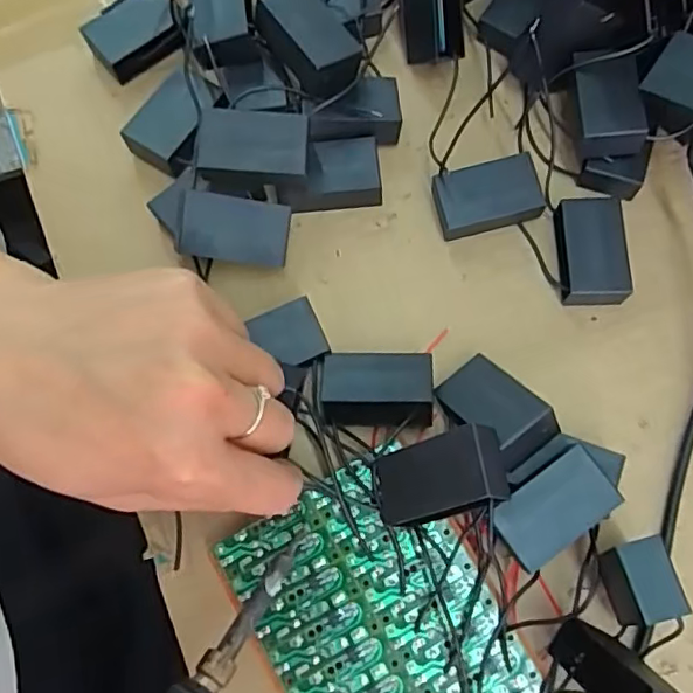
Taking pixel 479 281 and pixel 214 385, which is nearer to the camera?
pixel 214 385

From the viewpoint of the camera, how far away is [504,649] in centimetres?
26.0

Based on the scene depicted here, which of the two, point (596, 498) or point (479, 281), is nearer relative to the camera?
point (596, 498)

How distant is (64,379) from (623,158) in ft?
0.857

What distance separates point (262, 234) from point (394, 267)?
0.066 m

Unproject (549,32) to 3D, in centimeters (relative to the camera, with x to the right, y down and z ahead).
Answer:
(9.9, -15.3, 31.3)

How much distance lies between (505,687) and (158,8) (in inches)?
13.87

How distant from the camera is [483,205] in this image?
304 millimetres

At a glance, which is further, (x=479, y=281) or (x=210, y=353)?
(x=479, y=281)

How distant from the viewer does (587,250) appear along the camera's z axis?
297mm

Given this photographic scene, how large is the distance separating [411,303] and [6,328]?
0.567 ft

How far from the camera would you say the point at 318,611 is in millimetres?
268

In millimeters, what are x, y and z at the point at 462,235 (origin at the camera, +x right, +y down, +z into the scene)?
(57, -55, 319)

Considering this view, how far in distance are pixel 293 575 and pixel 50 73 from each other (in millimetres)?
287

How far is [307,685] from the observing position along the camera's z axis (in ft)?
0.858

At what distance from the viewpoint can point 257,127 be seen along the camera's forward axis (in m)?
0.304

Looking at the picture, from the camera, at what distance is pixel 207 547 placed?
286 mm

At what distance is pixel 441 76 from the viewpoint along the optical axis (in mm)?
344

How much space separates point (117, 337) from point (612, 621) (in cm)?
22.7

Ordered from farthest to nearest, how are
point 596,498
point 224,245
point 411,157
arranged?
1. point 411,157
2. point 224,245
3. point 596,498

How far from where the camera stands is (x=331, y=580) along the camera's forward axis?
27.1cm

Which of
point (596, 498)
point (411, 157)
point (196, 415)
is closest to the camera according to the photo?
point (196, 415)

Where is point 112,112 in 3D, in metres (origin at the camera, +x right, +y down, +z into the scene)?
(-0.121, -0.122, 0.347)
